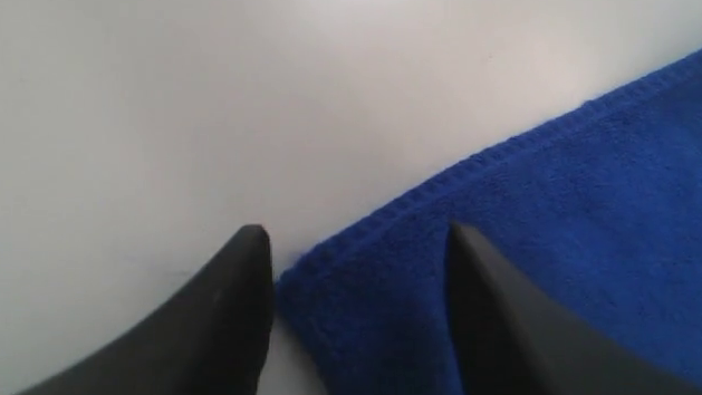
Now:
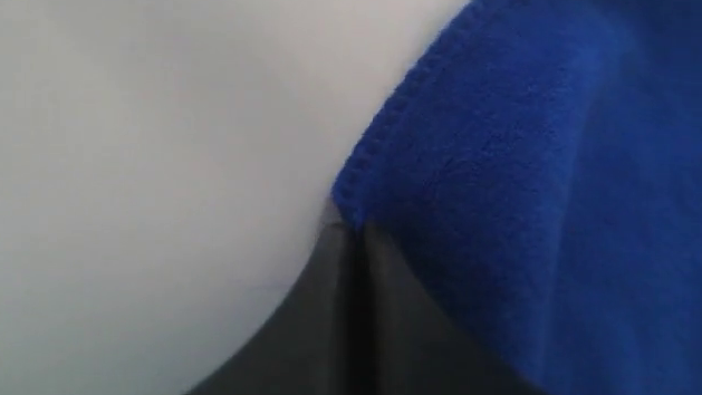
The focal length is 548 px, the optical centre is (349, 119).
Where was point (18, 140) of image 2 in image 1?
[169, 225]
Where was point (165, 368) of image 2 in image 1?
out of view
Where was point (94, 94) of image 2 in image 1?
[241, 185]
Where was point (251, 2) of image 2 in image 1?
[386, 107]
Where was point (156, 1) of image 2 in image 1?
[302, 100]
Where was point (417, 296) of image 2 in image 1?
on the gripper
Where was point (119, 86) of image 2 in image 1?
[264, 179]
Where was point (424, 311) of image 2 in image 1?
on the gripper
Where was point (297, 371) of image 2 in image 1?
on the gripper
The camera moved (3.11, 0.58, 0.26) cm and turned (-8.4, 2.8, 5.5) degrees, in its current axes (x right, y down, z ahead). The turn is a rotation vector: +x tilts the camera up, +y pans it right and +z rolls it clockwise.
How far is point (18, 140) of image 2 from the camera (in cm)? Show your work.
In image 1: (169, 225)
Lens distortion: small
With the camera's turn undone = (169, 225) rotated by (8.4, -2.8, -5.5) degrees = (150, 162)
Disparity in x = 150 - 18 = 132 px
Pixels from centre = 150 - 349 = -199 px
Depth = (focal length * move right - pixels from centre * move ahead) / disparity = (548 * 3.11 - (-199) * 0.26) / 132 = (1704.28 - (-51.74)) / 132 = 1756.02 / 132 = 13.3 cm
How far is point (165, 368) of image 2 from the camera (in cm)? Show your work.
In image 1: out of view, so can't triangulate
Depth by eye ~ 13.3 cm
